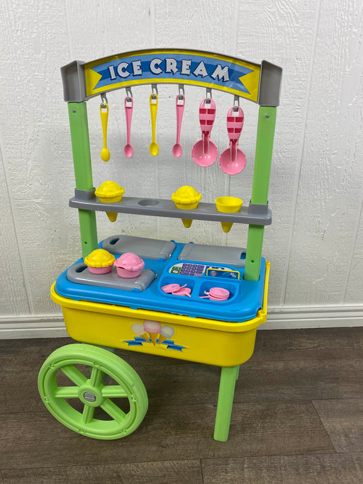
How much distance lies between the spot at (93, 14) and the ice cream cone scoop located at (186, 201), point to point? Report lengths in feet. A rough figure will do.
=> Roughly 2 ft.
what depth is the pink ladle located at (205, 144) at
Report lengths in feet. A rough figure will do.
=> Roughly 4 ft.
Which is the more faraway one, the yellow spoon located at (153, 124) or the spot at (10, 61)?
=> The spot at (10, 61).
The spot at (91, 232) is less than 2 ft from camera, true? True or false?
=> False.
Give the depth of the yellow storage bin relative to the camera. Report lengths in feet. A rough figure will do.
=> Roughly 4 ft.
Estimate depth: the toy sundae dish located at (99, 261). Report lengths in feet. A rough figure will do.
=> Roughly 4 ft.
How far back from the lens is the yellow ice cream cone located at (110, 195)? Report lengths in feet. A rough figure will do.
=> Roughly 4 ft.
